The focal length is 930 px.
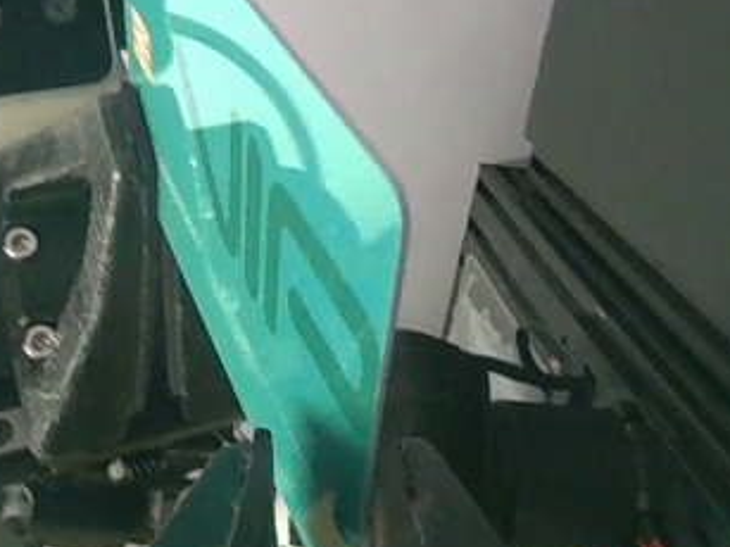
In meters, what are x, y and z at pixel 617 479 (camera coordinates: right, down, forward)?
(0.098, 0.080, 0.385)

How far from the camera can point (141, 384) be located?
0.17m

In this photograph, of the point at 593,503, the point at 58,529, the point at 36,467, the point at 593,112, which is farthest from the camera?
the point at 593,112

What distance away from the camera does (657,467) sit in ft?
1.27

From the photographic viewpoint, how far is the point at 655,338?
0.42m

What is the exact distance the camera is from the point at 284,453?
0.10 m

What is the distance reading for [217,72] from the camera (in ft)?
0.32

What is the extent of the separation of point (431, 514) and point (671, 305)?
36.3cm

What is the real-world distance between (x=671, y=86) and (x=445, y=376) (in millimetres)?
173

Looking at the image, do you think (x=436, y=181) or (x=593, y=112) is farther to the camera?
(x=436, y=181)

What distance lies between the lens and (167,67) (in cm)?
11.6

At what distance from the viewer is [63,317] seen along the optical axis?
0.17 meters

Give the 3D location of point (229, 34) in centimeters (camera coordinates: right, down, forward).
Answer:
(-1.4, -2.4, 9.2)

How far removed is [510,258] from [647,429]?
0.725ft

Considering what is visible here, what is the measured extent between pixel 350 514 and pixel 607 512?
12.49 inches

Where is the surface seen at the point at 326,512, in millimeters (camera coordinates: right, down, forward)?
(-4, 23, 94)

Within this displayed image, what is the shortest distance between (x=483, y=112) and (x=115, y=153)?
0.56 meters

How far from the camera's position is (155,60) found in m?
0.12

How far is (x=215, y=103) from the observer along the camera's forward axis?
100 millimetres

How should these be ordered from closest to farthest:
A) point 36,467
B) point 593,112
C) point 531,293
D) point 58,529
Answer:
1. point 36,467
2. point 58,529
3. point 593,112
4. point 531,293

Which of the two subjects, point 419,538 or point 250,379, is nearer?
point 419,538

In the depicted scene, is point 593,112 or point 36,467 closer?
point 36,467

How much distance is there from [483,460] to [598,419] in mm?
58
